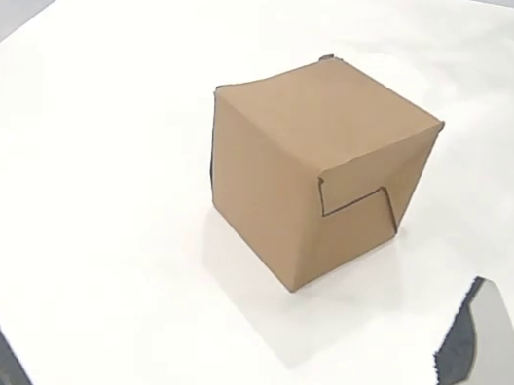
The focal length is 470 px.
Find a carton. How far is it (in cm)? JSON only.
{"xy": [317, 173], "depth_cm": 20.0}
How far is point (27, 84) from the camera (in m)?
0.385
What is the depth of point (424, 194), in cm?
30.8
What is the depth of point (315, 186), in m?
0.204
